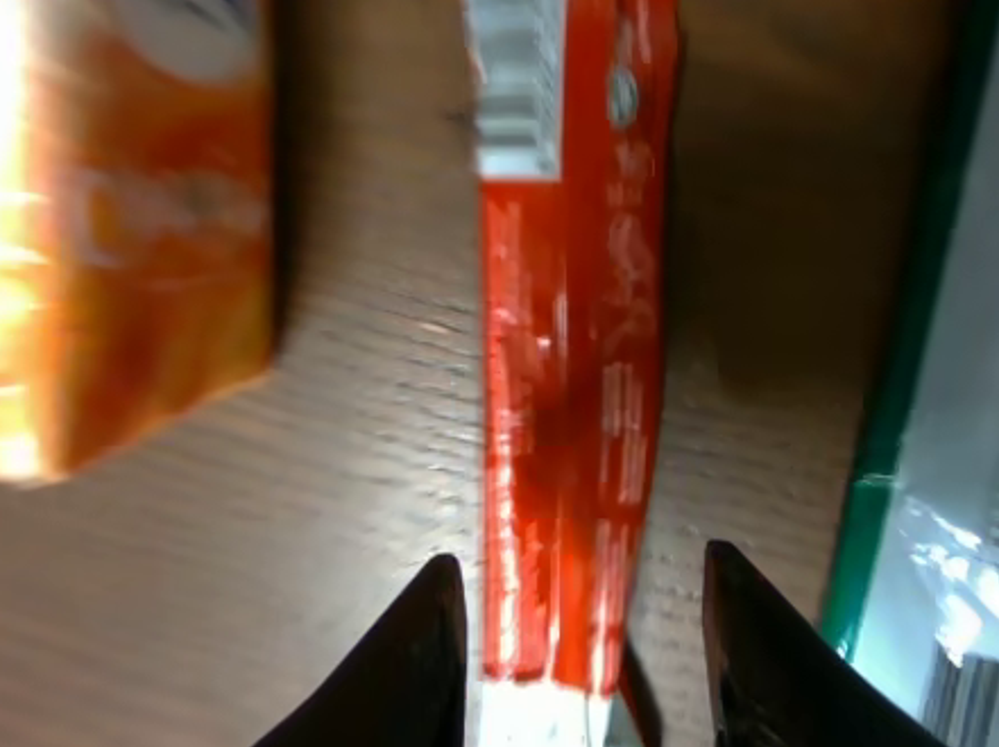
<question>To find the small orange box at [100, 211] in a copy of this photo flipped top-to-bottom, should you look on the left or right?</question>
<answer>left</answer>
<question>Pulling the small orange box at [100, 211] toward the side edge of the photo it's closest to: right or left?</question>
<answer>left</answer>
